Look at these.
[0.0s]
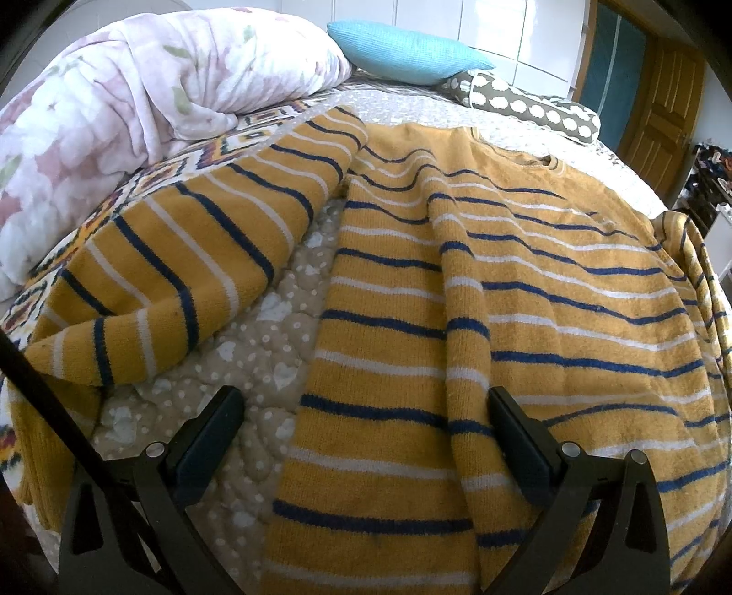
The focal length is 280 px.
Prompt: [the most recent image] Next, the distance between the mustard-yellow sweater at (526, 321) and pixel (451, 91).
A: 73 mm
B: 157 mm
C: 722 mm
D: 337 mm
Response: C

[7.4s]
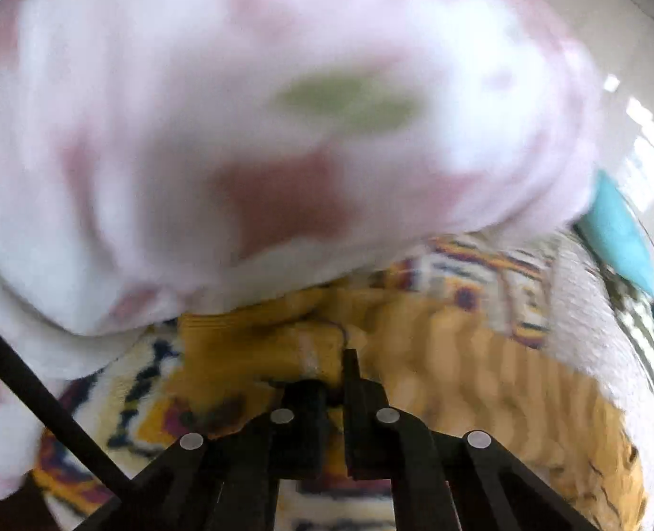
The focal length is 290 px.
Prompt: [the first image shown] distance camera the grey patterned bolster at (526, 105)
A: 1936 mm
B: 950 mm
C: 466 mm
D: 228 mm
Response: C

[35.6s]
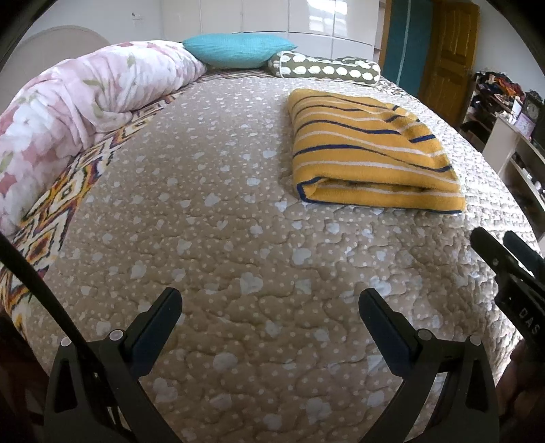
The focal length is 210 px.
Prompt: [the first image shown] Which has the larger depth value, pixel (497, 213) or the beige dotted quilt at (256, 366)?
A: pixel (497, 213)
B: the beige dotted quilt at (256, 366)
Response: A

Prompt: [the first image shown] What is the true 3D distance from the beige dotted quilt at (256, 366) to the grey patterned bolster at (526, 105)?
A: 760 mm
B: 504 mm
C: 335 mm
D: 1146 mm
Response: A

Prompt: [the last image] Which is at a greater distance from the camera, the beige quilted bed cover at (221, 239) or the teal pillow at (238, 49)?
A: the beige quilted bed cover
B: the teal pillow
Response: B

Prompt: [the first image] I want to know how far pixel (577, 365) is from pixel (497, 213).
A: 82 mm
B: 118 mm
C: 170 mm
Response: B

